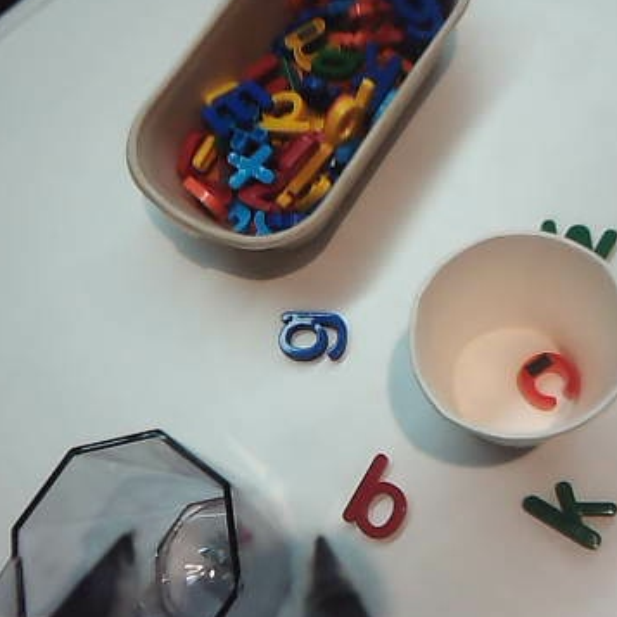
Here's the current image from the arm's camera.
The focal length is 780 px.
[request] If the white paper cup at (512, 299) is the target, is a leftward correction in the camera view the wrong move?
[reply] yes
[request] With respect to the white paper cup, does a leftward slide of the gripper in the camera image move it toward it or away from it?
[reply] away from it
